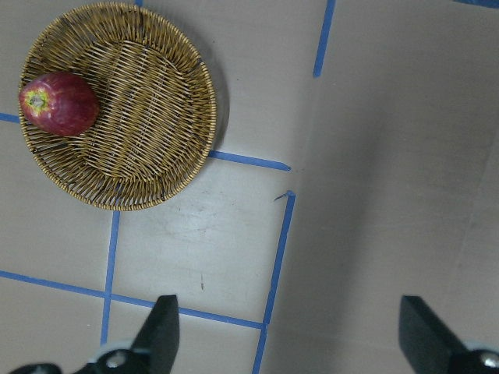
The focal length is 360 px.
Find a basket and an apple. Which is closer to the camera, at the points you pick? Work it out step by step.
Basket: at (146, 146), depth ≈ 48.5 cm
Apple: at (58, 101), depth ≈ 40.5 cm
Compare the depths: 40.5 < 48.5
Closer: apple
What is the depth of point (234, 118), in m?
0.476
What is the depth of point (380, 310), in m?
0.512
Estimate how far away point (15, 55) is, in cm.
48.1
